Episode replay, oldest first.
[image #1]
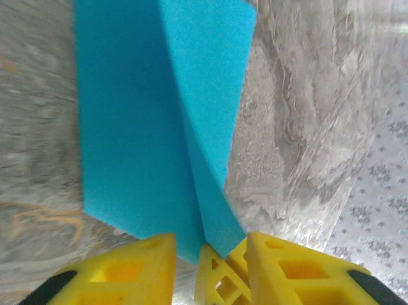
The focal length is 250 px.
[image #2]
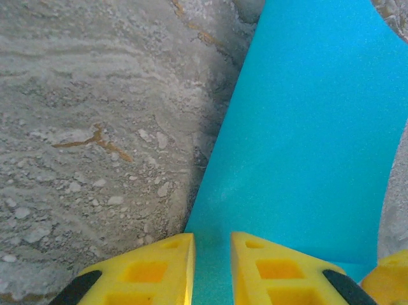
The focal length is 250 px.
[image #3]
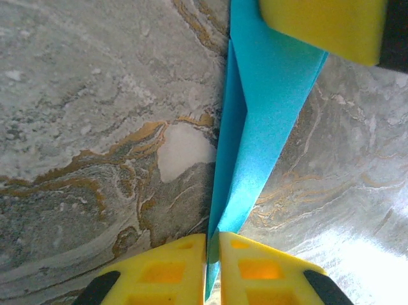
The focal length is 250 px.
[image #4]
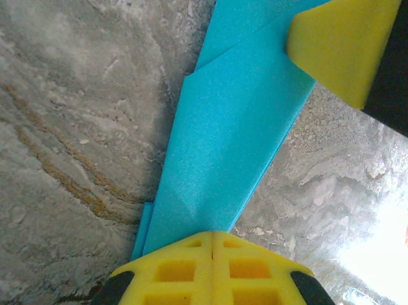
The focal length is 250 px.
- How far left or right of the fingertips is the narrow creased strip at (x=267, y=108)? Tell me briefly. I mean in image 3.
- Maybe 2.0 cm right.
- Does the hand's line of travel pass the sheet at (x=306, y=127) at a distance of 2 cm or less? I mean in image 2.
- No.
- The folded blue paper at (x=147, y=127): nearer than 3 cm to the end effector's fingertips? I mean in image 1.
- No.
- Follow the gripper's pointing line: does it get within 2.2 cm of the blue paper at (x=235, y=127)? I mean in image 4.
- No.
